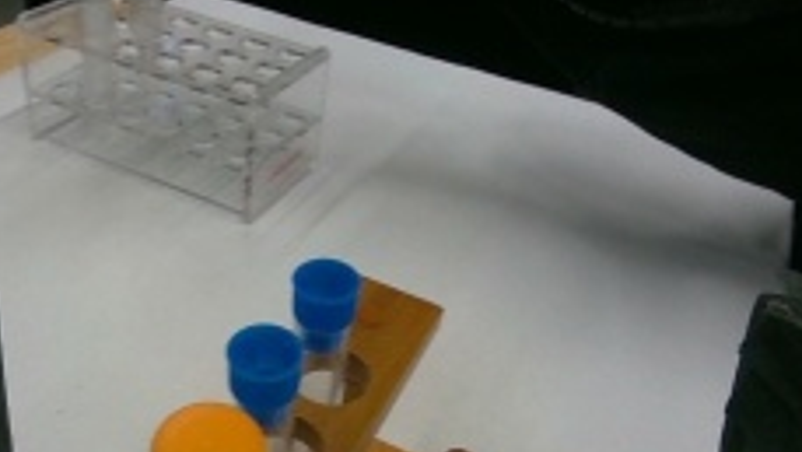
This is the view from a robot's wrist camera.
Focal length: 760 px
<question>I'd like the real length of the blue cap near (264, 352), please.
A. 42 millimetres
B. 21 millimetres</question>
<answer>B</answer>
<question>What width must the gripper clear to close on the blue cap near (264, 352)?</question>
<answer>14 millimetres</answer>
<question>Along the viewing direction, how far away is the blue cap near (264, 352)?
A. 161 millimetres
B. 354 millimetres
C. 777 millimetres</question>
<answer>A</answer>
<question>If I drew a straight line from the orange-capped tube near (208, 450) to the blue cap near (264, 352), how long would it be?
A. 32 millimetres
B. 16 millimetres</question>
<answer>A</answer>
<question>what depth is the orange-capped tube at
A. 134 millimetres
B. 66 millimetres</question>
<answer>A</answer>
